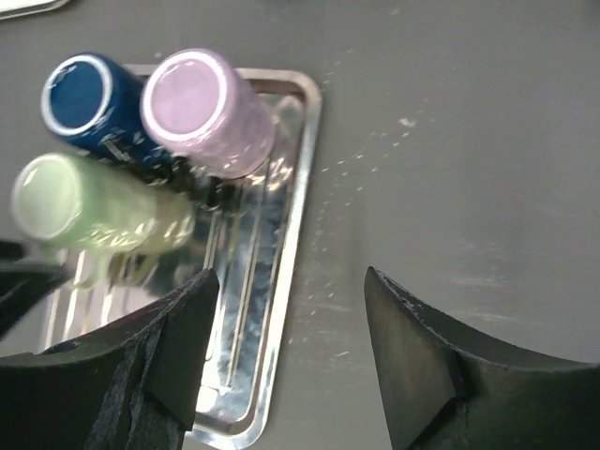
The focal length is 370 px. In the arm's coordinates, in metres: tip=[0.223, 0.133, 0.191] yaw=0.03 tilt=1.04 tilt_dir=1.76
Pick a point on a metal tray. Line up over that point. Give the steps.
Metal tray: pixel (248, 244)
Going straight down, the gripper lands at: (346, 280)
Offset right in the picture ≈ -0.090 m
Offset up in the picture ≈ 0.034 m
Picture right, in the arm's axes = (cos(yaw), sin(yaw)) = (cos(0.03), sin(0.03)) = (1.000, 0.030)
Picture up, in the arm's axes = (-sin(yaw), cos(yaw)) = (-0.030, 1.000)
Move = offset right × picture right + offset up × picture up = -0.090 × (1.000, 0.030) + 0.034 × (-0.030, 1.000) = (-0.091, 0.031) m
Goal = tip + move = (0.223, 0.133) + (-0.091, 0.031) = (0.132, 0.164) m
Length of the move = √((-0.091)² + 0.031²) = 0.096 m
Lined up already (within 0.02 m)? 0.096 ≥ 0.02, so no
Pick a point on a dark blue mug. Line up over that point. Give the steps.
Dark blue mug: pixel (90, 94)
Going straight down, the gripper lands at: (346, 280)
Offset right in the picture ≈ -0.200 m
Offset up in the picture ≈ 0.151 m
Picture right, in the arm's axes = (cos(yaw), sin(yaw)) = (cos(0.03), sin(0.03)) = (1.000, 0.030)
Picture up, in the arm's axes = (-sin(yaw), cos(yaw)) = (-0.030, 1.000)
Move = offset right × picture right + offset up × picture up = -0.200 × (1.000, 0.030) + 0.151 × (-0.030, 1.000) = (-0.205, 0.145) m
Goal = tip + move = (0.223, 0.133) + (-0.205, 0.145) = (0.018, 0.278) m
Length of the move = √((-0.205)² + 0.145²) = 0.251 m
Lined up already (within 0.02 m)? 0.251 ≥ 0.02, so no
